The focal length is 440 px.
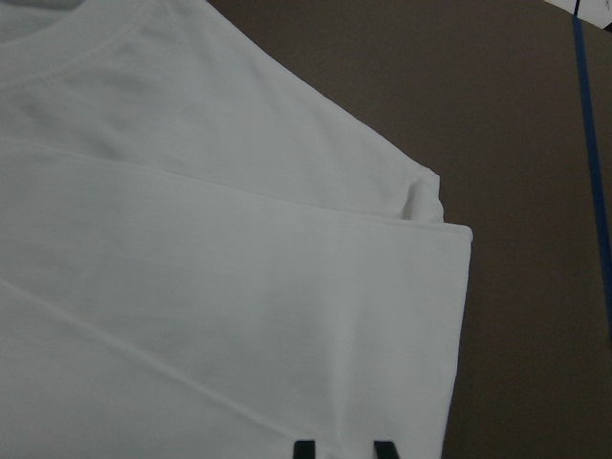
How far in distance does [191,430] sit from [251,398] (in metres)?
0.026

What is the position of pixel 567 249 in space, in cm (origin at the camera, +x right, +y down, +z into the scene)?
(16.3, 1.3, 27.7)

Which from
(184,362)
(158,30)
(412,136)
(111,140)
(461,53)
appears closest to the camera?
(184,362)

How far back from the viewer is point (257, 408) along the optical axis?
18.2 centimetres

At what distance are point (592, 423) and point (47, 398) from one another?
265 millimetres

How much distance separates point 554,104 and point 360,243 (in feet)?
0.674

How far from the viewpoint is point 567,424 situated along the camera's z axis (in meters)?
0.234

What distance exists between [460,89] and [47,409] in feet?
0.932

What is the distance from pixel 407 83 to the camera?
278mm

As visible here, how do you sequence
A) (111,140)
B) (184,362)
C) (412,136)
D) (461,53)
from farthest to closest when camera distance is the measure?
1. (461,53)
2. (412,136)
3. (111,140)
4. (184,362)

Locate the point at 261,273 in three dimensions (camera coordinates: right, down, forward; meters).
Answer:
(-0.021, 0.020, 0.202)

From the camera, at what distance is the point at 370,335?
0.210 meters

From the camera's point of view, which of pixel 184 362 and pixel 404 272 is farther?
pixel 404 272

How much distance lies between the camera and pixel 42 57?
202 millimetres

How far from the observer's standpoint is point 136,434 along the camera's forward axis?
164mm

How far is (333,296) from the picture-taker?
0.209m

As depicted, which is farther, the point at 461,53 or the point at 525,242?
the point at 461,53

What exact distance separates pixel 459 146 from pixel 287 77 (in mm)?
115

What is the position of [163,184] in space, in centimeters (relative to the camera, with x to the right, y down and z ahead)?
(-6.5, -2.0, 20.1)

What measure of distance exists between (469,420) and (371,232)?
0.103 m

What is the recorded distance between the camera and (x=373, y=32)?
0.927 ft

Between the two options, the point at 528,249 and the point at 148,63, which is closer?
the point at 148,63

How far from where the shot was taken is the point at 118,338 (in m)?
0.172
